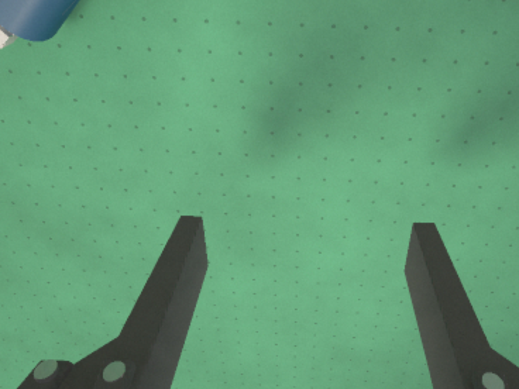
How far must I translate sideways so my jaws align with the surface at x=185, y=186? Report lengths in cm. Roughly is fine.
Left 6 cm
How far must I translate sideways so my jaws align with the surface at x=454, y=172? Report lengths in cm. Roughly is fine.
Right 7 cm
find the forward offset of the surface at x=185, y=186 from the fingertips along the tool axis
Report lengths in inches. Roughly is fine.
~2 in
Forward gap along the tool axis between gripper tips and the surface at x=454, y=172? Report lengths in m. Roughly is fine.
~0.04 m
